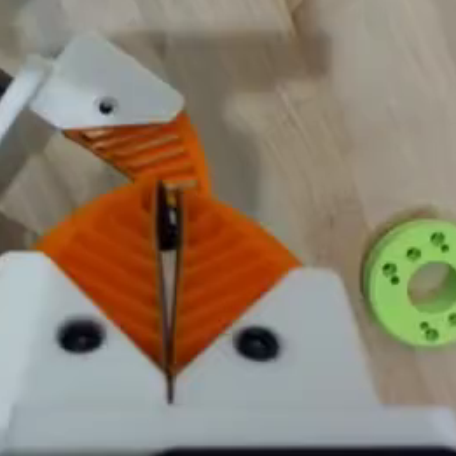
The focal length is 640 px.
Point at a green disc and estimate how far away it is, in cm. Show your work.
Pixel: (430, 318)
Endpoints: (429, 219), (429, 346)
Size in pixels = 346 - 219 = 127 px
True size ≈ 9.2 cm
Depth = focal length × true size / size in pixels = 640 × 9.2 / 127 = 46.4 cm
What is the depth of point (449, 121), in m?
0.439
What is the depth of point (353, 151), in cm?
44.1
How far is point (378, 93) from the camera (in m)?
0.435
